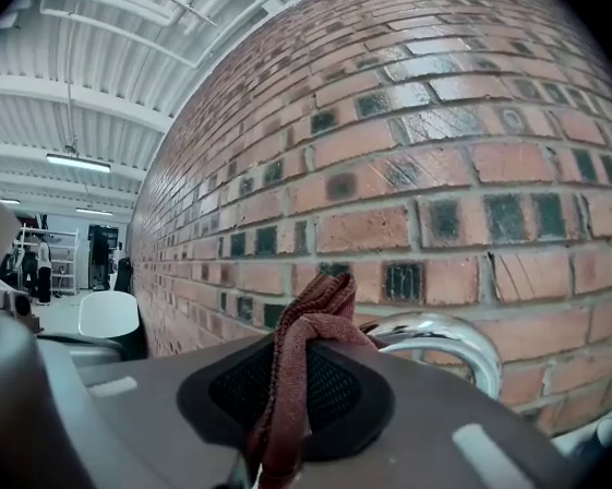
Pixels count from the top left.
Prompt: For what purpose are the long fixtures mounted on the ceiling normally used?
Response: They are normally used to illuminate the room.

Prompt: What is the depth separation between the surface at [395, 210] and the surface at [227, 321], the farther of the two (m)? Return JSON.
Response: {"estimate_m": 0.134}

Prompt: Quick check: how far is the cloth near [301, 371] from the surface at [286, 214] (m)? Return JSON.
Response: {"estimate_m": 0.209}

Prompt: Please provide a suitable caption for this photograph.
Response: A wide-angle view shows a dark reddish fabric item in front of a brick wall in a white-ceilinged room.

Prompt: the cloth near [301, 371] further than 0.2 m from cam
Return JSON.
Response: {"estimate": false}

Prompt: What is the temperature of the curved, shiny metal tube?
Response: The temperature of the tube cannot be determined from the photograph.

